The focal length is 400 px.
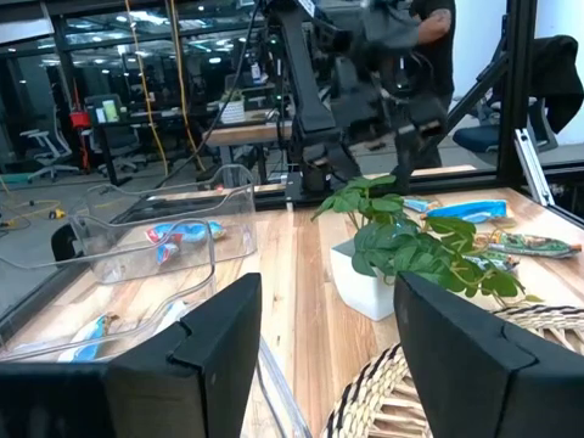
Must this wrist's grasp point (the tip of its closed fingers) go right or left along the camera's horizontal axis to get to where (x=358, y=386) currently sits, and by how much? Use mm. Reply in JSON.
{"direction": "right", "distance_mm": 43}

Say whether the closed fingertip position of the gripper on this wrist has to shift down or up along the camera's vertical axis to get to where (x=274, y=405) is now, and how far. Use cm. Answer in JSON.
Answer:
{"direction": "down", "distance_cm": 12.9}

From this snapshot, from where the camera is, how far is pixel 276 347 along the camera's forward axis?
38.2 centimetres

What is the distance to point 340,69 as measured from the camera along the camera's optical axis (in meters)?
0.513

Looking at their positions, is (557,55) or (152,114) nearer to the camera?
(557,55)

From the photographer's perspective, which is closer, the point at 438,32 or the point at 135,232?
the point at 438,32

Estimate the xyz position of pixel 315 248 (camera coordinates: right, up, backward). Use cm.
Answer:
(3.5, -4.4, -58.5)

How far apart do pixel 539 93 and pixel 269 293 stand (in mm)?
2147

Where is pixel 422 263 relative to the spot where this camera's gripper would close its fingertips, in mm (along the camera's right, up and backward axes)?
(97, -17, -216)

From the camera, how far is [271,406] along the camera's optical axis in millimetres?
311

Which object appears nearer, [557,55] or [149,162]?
[557,55]

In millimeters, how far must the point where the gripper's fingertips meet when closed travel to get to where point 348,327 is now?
310

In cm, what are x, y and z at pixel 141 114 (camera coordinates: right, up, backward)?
(-154.7, 107.1, -407.0)

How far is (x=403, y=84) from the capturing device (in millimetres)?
479

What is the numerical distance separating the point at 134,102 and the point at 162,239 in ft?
13.183

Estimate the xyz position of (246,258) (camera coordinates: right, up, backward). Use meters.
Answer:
(-0.067, -0.058, -0.579)

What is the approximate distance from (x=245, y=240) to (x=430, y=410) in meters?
0.508

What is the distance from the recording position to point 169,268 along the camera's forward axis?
56.6 cm

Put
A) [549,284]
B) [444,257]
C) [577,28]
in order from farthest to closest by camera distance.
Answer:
[577,28] > [549,284] > [444,257]

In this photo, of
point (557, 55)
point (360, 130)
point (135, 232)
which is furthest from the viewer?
point (557, 55)

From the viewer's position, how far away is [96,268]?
1.804 feet

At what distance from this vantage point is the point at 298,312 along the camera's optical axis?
0.435m

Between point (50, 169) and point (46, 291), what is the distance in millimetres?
4396

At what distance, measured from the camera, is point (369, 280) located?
15.05 inches

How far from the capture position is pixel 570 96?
1997 millimetres

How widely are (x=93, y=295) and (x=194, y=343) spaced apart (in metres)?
0.532

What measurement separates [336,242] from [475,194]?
0.329 metres
